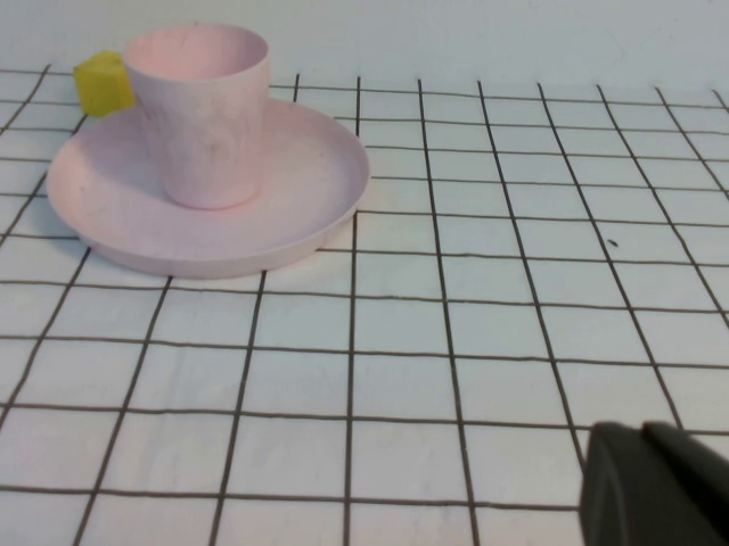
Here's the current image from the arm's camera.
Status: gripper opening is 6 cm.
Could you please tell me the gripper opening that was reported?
The reported gripper opening is 6 cm.
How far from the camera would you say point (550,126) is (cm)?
It's 55.8 centimetres away.
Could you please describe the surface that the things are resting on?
They are resting on a white surface marked with a grid of dark lines.
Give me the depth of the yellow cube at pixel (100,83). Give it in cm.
About 49.6 centimetres from the camera.
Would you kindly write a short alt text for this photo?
A pink cup stands on a pink plate, with a yellow block just behind it.
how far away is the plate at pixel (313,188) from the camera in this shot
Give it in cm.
The depth is 45.5 centimetres.
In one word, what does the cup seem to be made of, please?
Plastic
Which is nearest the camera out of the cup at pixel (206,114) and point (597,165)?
The cup at pixel (206,114), I think.
